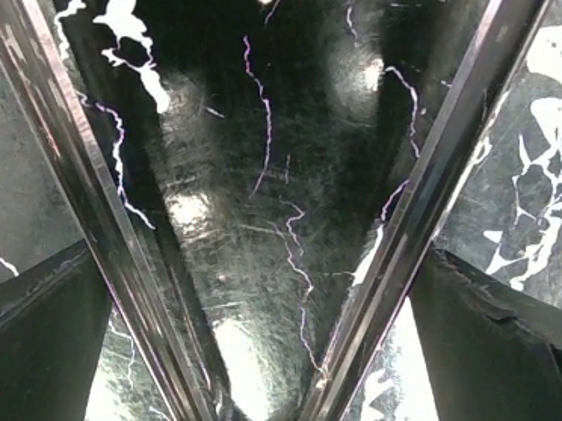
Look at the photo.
Need depth of the point at (162, 216) from the camera. Answer in centimetres. Just the number. -> 14.7
Need depth of the point at (150, 323) from the camera. Answer in centimetres. Just the number. -> 16.4
Need depth of the point at (160, 393) from the camera. Answer in centimetres. Just the number. -> 17.8
Need depth of the point at (467, 148) from the camera. Answer in centimetres. Just the number. -> 13.8
